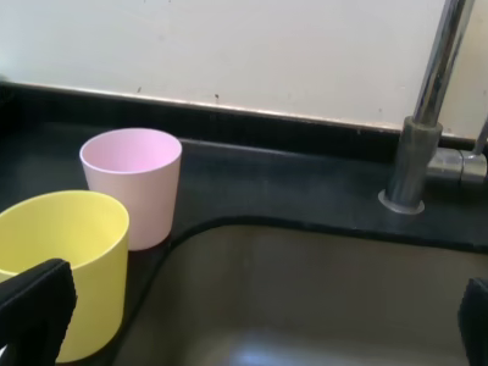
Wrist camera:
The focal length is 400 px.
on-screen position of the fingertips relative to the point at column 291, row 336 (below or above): above
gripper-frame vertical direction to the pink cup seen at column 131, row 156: down
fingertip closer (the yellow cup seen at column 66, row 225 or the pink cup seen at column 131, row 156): the yellow cup
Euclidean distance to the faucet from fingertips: 35.8 centimeters
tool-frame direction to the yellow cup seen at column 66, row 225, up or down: down
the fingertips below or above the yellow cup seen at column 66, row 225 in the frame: below
